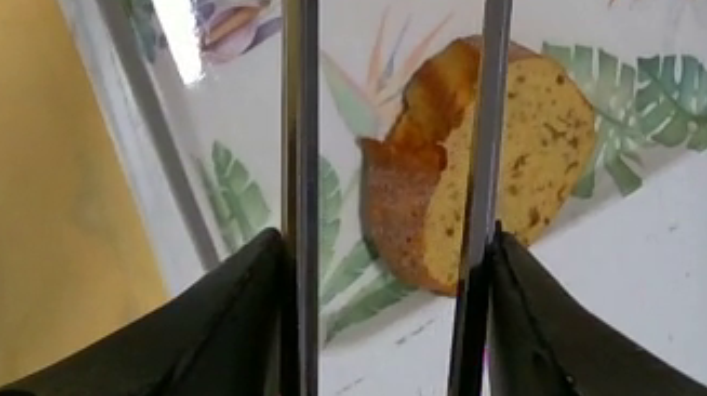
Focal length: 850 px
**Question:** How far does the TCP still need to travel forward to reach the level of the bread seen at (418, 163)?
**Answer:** 12.0cm

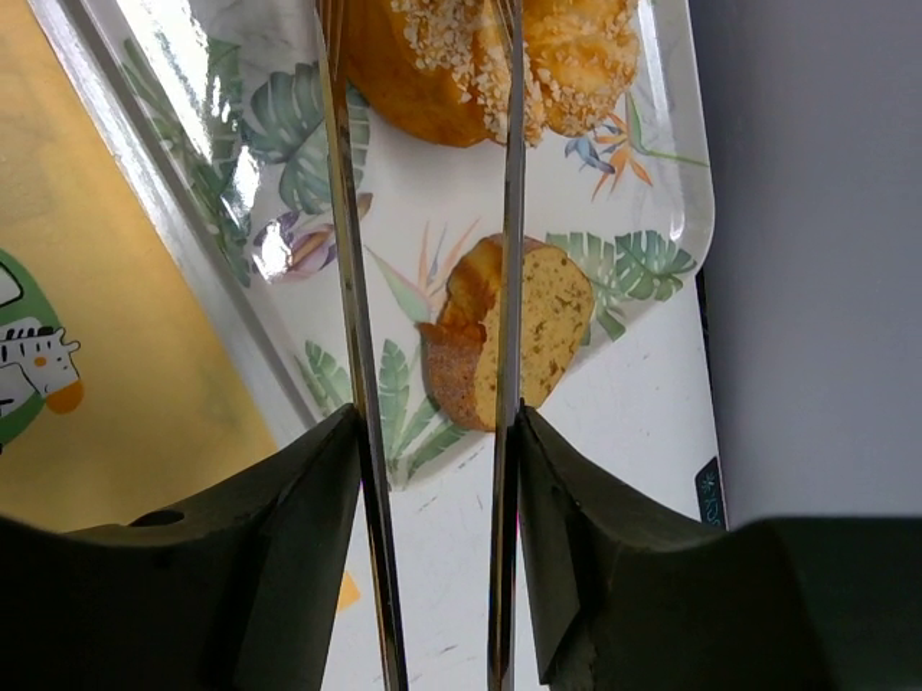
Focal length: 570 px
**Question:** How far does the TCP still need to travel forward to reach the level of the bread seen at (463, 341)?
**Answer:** 10.1cm

